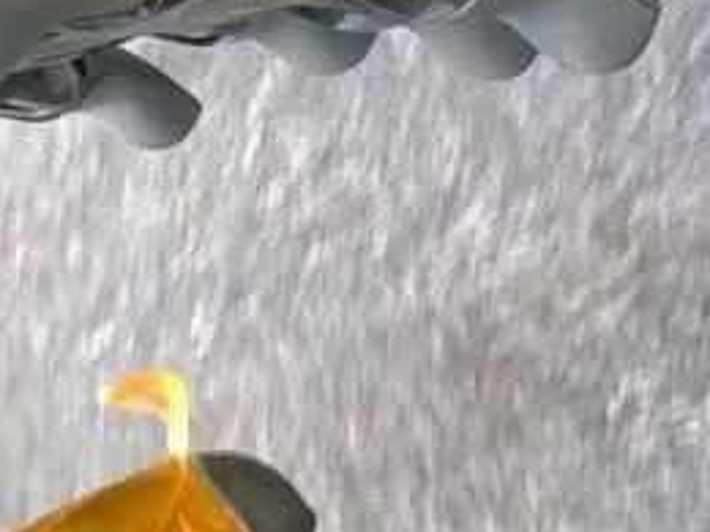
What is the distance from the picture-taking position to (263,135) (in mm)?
877

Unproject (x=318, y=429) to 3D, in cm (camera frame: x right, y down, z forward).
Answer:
(-2.9, 12.6, 89.4)

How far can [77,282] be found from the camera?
1044 millimetres

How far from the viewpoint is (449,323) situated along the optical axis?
0.802 meters

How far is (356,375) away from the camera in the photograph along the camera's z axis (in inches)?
33.89

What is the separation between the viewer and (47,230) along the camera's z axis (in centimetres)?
105.6

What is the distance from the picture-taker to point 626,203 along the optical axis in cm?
70.9

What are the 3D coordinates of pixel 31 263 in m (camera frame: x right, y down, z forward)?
(-0.298, -0.001, 1.080)

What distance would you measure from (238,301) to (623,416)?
12.91 inches

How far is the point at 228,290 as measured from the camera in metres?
0.929

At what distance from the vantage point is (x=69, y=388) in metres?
1.080

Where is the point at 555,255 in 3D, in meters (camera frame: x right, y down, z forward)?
(0.125, -0.005, 0.744)

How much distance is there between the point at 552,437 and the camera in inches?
30.21
